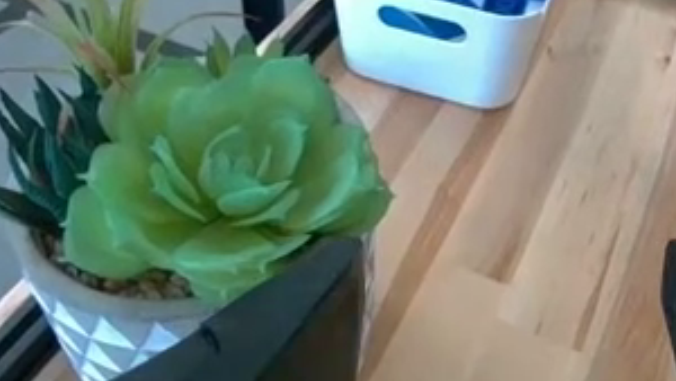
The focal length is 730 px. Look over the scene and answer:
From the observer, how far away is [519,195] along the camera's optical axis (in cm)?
42.8

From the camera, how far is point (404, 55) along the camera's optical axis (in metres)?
0.470

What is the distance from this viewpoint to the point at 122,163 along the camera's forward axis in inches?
9.22

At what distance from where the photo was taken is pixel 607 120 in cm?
46.8

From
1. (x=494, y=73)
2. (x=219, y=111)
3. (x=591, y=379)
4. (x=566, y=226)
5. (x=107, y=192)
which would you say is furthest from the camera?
(x=494, y=73)

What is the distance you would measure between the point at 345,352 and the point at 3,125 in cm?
19.9

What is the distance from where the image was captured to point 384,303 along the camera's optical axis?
0.384 meters

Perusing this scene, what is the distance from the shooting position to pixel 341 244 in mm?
104

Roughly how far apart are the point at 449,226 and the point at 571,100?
143 mm

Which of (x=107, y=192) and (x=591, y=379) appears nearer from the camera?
(x=107, y=192)

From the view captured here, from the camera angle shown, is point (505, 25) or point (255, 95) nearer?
point (255, 95)

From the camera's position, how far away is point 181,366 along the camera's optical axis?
0.071m

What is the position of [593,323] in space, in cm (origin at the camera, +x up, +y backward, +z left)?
(-6.9, -36.8, -13.3)

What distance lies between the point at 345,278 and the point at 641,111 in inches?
17.19

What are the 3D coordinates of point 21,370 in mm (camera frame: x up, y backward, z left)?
(-81, -364, 141)

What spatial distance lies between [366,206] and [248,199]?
0.037 meters

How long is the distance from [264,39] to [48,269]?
0.319 m

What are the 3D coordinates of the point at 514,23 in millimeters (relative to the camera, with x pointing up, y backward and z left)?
(98, -417, -105)

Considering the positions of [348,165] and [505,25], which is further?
[505,25]

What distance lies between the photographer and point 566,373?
351 millimetres

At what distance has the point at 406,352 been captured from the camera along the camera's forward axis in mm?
364

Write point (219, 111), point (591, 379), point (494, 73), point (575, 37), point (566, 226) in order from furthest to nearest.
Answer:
1. point (575, 37)
2. point (494, 73)
3. point (566, 226)
4. point (591, 379)
5. point (219, 111)

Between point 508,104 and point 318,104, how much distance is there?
0.857 feet
